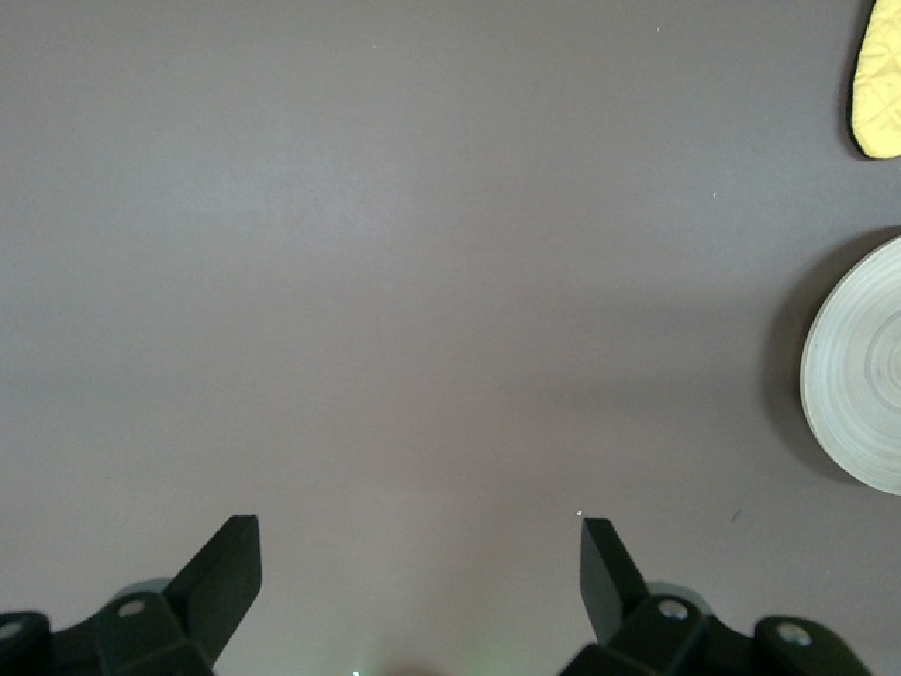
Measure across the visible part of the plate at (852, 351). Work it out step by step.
Actual size ~ 22.9 cm
Opposite edges: (851, 271), (851, 473)
Size in pixels = 473 - 271 = 202 px
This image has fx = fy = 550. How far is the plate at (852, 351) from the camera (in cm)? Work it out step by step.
Depth = focal length * actual size / size in pixels = 550 * 22.9 / 202 = 62.4 cm
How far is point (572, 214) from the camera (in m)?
0.593
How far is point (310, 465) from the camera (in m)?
0.654
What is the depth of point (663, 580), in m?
0.669
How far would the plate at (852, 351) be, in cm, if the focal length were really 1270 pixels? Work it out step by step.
Depth = focal length * actual size / size in pixels = 1270 * 22.9 / 202 = 144.0 cm
